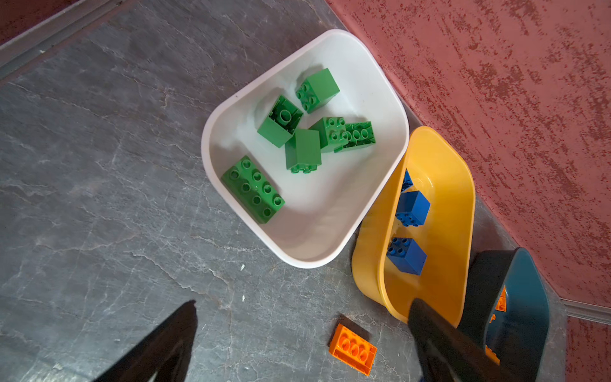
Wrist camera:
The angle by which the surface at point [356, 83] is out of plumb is 6 deg.
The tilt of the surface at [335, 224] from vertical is 6 deg.
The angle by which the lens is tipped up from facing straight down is 29 deg.
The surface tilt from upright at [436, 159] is 9 deg.
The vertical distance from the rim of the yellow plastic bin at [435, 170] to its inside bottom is 6 cm.
